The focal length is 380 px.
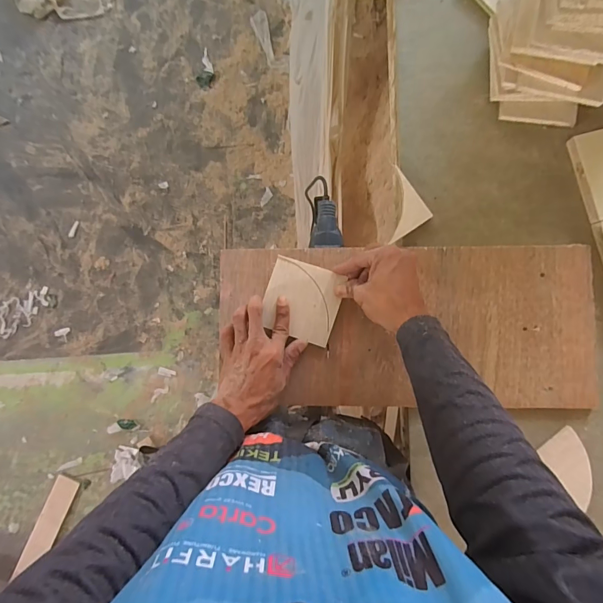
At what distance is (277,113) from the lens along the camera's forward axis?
130.5 cm

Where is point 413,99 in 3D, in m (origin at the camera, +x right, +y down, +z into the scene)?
(0.156, -0.282, 0.535)

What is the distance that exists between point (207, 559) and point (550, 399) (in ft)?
1.477

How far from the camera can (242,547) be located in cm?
29.8

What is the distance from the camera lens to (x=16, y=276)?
1275 millimetres

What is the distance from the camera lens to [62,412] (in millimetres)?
1305

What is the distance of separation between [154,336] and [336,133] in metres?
0.877

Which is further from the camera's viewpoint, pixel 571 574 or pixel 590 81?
pixel 590 81

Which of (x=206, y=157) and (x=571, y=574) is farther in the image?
(x=206, y=157)

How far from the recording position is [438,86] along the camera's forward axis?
538mm

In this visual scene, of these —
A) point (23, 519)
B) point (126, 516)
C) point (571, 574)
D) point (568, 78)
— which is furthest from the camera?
point (23, 519)

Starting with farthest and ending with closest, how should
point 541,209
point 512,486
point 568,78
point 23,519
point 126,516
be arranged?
point 23,519
point 541,209
point 568,78
point 126,516
point 512,486

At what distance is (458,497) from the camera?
342 millimetres

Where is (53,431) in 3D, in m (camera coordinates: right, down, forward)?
(-0.840, 0.442, 1.300)

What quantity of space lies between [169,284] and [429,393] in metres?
1.105

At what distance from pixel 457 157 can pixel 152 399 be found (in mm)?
1175

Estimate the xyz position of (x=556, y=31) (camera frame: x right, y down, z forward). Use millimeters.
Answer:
(275, -292, 414)

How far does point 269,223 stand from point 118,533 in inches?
42.87

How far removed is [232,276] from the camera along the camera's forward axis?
532 millimetres

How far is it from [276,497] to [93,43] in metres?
1.565

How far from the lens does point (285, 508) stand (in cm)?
34.7

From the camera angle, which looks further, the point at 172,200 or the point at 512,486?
the point at 172,200

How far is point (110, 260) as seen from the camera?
130.7 cm
